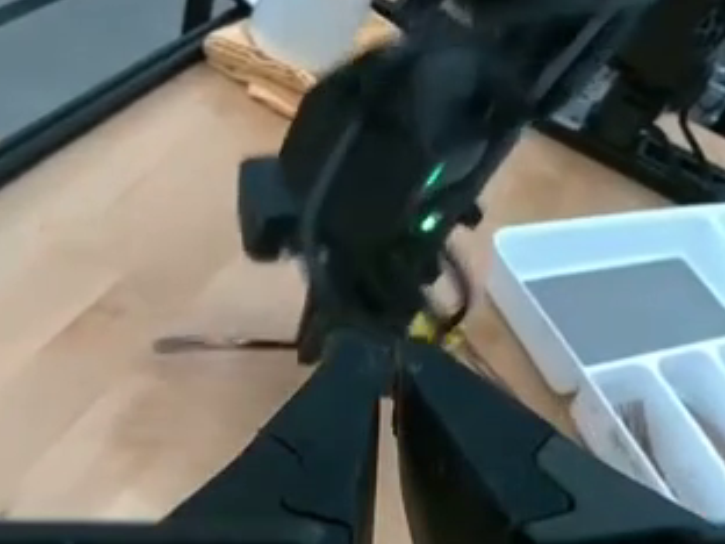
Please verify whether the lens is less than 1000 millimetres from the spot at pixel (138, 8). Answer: no
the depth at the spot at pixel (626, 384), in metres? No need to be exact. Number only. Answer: 0.50
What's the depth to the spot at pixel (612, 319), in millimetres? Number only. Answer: 595
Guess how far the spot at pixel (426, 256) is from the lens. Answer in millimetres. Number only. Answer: 381
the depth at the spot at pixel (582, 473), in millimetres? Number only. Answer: 68
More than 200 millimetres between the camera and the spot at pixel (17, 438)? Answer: yes
